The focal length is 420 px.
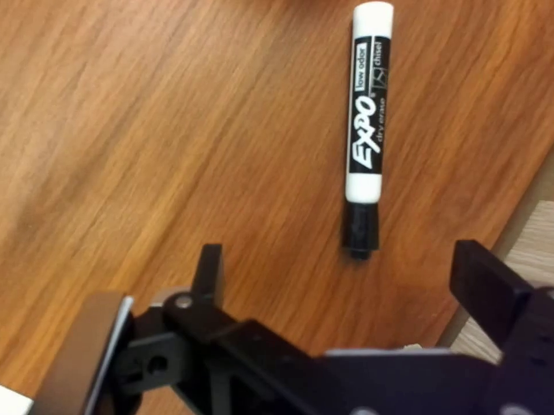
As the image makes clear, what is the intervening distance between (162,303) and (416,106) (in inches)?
6.27

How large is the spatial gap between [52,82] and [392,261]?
18.5 cm

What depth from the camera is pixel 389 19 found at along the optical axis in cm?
19.9

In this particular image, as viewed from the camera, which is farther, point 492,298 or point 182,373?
point 492,298

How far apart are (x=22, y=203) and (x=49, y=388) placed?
14.2 cm

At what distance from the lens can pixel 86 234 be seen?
0.199 meters

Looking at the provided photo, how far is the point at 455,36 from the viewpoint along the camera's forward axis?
0.702 feet

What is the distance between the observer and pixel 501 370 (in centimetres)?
8.0

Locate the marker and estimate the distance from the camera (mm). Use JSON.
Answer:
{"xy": [367, 115], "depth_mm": 199}

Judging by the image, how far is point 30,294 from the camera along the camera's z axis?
0.198 meters

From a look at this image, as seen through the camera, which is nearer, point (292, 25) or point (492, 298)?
point (492, 298)

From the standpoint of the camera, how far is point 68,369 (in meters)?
0.084

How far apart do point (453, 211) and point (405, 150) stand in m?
0.042

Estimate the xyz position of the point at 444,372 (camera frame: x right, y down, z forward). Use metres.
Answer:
(0.033, 0.033, 0.085)

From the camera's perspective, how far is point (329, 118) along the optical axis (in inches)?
8.25

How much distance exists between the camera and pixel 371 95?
0.198 metres

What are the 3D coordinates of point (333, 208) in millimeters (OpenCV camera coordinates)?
(28, 1, 214)

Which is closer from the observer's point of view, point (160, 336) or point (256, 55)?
point (160, 336)
